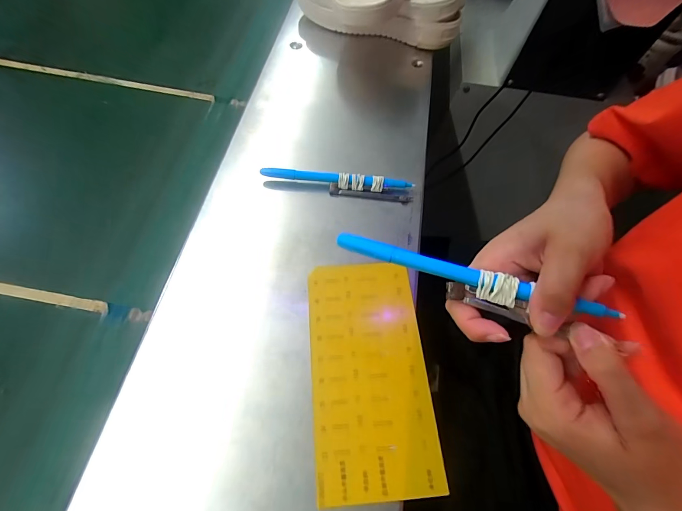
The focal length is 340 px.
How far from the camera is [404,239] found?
0.351 meters

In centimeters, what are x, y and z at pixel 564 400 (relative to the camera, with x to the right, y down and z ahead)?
(12.0, 7.8, 18.1)

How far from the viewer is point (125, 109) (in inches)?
17.61

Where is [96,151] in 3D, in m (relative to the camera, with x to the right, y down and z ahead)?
(-0.306, -0.130, 0.421)

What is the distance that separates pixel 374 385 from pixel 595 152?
29.5 centimetres

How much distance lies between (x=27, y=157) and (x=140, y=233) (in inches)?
5.80

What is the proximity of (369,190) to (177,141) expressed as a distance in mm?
272

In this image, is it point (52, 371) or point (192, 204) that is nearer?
point (52, 371)

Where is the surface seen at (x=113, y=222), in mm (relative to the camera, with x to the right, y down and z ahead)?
(-287, -42, 422)

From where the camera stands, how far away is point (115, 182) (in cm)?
42.0

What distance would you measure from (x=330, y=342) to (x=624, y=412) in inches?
7.85

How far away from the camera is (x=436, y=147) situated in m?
0.620

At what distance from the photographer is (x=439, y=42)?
48.8 cm

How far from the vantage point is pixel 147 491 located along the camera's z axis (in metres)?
0.243

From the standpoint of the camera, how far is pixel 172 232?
449 millimetres

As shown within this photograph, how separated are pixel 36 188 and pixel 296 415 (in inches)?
15.92

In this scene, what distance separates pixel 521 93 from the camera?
0.547 meters

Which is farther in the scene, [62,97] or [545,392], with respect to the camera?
[62,97]

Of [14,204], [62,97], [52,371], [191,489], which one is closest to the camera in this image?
[191,489]

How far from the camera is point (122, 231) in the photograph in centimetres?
42.6

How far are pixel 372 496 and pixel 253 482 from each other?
0.089 m

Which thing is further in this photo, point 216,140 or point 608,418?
point 216,140

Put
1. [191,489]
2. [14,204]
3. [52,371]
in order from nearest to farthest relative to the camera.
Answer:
[191,489], [52,371], [14,204]
